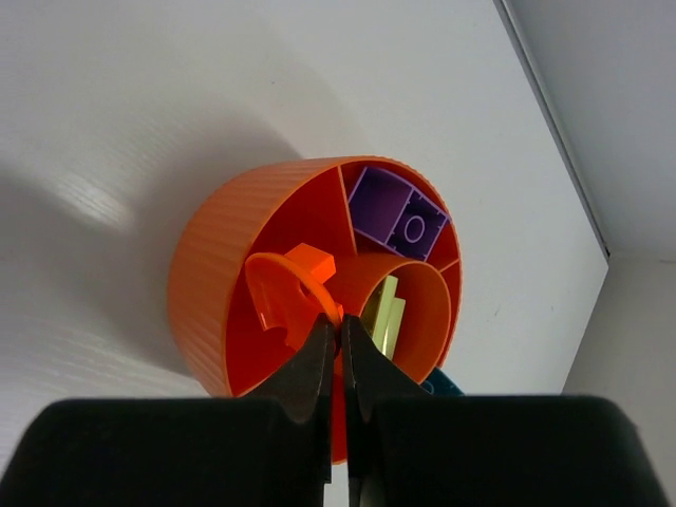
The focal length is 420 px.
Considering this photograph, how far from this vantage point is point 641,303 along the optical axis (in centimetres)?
69.0

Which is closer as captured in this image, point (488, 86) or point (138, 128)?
point (138, 128)

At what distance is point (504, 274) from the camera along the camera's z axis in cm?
46.5

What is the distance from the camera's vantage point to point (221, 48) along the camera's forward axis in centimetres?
22.7

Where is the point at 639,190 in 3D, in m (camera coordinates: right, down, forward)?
(0.420, -0.097, 0.588)

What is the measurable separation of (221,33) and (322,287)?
6.74 inches

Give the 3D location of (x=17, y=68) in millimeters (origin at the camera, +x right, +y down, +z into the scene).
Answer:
(-139, -81, 174)

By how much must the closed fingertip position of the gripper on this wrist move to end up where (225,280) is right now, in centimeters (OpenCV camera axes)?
(-4.2, -1.3, 0.8)

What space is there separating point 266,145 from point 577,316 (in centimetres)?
57.8

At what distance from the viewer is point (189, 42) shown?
216mm

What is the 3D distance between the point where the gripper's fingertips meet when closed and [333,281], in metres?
0.032

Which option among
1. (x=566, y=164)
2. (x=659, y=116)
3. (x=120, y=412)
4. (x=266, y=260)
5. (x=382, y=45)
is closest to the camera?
(x=120, y=412)

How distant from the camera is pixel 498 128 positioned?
16.24 inches

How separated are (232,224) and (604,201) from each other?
654 mm

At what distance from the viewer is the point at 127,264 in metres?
0.213

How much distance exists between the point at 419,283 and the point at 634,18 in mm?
391

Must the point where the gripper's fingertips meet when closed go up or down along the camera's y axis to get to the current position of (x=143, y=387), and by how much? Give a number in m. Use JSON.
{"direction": "down", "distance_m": 0.049}

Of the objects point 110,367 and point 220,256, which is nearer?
point 220,256

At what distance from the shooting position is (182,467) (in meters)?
0.030

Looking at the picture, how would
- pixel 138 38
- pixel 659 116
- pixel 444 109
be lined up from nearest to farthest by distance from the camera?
1. pixel 138 38
2. pixel 444 109
3. pixel 659 116

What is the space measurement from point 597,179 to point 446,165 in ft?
1.211

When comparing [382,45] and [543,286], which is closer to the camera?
[382,45]

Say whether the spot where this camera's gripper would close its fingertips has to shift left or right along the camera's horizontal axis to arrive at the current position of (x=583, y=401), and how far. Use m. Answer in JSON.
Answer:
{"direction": "right", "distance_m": 0.022}

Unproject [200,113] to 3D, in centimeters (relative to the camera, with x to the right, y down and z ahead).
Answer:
(-7.9, -7.9, 22.5)

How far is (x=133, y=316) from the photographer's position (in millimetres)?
219

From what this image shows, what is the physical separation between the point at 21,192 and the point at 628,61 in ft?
1.766

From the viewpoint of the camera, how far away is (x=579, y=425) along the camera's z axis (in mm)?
32
